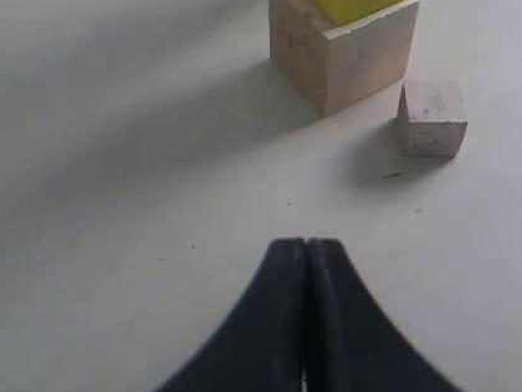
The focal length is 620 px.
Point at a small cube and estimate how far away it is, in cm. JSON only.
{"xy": [431, 117], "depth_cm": 42.1}
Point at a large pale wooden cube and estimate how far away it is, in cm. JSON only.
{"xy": [339, 65], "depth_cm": 43.6}
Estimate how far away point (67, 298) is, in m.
0.37
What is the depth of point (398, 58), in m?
0.47
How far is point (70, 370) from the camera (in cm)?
34.7
